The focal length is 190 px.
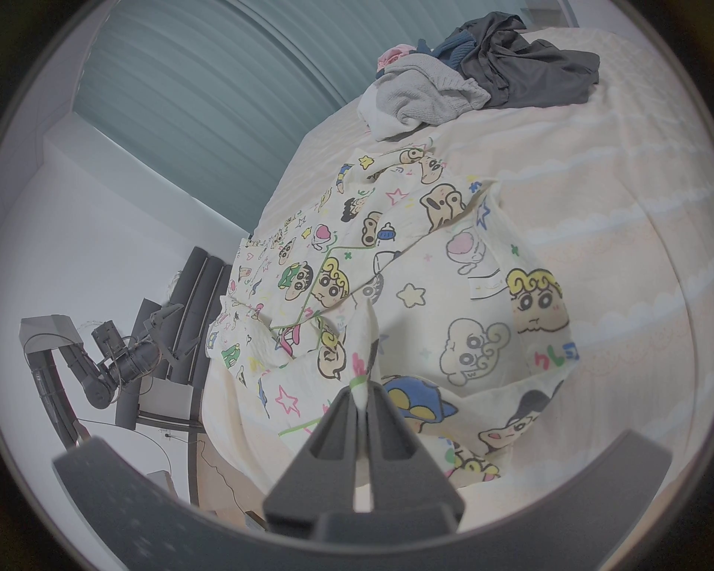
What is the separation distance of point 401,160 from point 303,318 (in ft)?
0.728

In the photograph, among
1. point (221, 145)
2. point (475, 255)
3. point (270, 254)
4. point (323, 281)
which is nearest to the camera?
point (475, 255)

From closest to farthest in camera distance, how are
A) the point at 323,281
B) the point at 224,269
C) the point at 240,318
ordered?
the point at 323,281 → the point at 240,318 → the point at 224,269

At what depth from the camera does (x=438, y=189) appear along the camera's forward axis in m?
0.149

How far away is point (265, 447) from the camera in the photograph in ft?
0.531

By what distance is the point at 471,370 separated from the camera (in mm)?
106

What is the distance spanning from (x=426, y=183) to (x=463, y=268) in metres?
0.107

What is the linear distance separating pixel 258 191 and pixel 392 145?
177.2cm

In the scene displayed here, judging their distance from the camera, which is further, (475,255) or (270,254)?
(270,254)

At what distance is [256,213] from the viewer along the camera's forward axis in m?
1.810

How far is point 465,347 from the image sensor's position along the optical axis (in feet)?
0.372

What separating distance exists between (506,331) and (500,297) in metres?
0.023

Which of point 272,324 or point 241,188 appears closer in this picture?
point 272,324

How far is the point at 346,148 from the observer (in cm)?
40.8

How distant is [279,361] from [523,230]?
0.881 feet

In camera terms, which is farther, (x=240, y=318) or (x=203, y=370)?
(x=203, y=370)

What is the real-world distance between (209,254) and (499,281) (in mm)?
2156

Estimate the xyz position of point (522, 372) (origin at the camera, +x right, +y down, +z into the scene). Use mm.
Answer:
(99, 52, 86)

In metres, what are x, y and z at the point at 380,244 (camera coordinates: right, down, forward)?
(0.024, -0.040, 0.181)

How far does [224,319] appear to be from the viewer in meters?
0.369

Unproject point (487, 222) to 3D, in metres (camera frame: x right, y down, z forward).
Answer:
(0.092, -0.044, 0.115)

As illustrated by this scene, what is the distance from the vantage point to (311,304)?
0.185 metres

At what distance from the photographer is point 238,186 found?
1.509 metres
